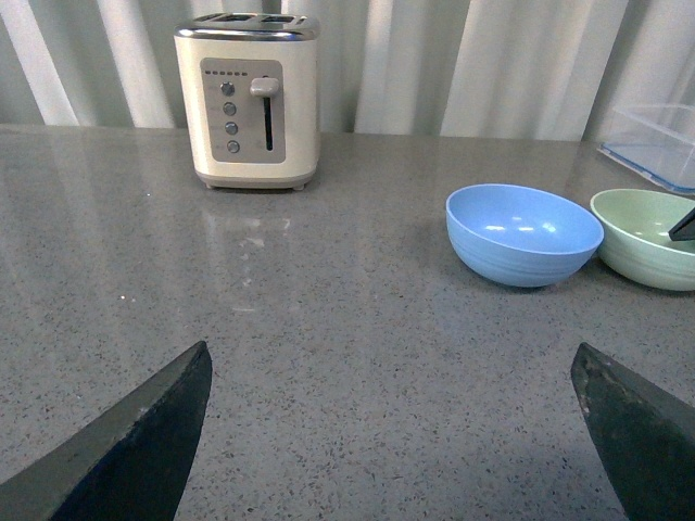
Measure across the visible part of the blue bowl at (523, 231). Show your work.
Actual span ≈ 12.0 cm
Opposite edges: (446, 224), (596, 249)
Apparent span = √((596 − 446)² + (249 − 224)²) = 152 px
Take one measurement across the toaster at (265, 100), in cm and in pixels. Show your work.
Actual span ≈ 14.6 cm
Opposite edges: (184, 102), (317, 100)
Apparent span = √((317 − 184)² + (102 − 100)²) = 133 px
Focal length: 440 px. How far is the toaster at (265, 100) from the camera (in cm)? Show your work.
Depth = focal length × actual span / apparent span = 440 × 14.6 / 133 = 48.3 cm
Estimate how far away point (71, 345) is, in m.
0.31
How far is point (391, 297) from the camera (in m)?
0.37
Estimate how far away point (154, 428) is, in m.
0.07
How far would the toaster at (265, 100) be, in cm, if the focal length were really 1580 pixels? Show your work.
Depth = focal length × actual span / apparent span = 1580 × 14.6 / 133 = 173.4 cm
